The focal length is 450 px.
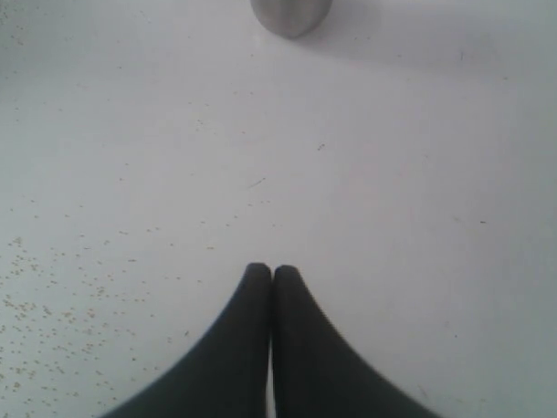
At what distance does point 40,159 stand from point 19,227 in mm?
58

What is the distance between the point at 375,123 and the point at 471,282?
149 millimetres

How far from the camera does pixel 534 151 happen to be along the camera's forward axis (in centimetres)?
38.2

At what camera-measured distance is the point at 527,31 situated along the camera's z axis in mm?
419

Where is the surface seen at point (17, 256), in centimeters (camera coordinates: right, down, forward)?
(-19.7, 3.6, 34.4)

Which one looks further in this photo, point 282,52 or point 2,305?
point 282,52

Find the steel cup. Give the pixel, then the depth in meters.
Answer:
[290,8], 0.368 meters

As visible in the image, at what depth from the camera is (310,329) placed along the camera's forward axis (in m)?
0.086

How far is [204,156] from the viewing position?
372 mm

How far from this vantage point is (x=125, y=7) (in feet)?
1.361

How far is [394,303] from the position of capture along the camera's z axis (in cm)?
34.1

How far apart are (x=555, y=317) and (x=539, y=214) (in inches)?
3.14

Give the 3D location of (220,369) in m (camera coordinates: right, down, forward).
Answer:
(-0.009, 0.025, 0.072)

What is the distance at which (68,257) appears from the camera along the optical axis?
34.5cm

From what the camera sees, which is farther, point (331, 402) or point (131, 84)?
point (131, 84)

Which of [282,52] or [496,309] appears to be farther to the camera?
[282,52]

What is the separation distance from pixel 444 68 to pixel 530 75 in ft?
0.251

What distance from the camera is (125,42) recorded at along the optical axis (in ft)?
1.322
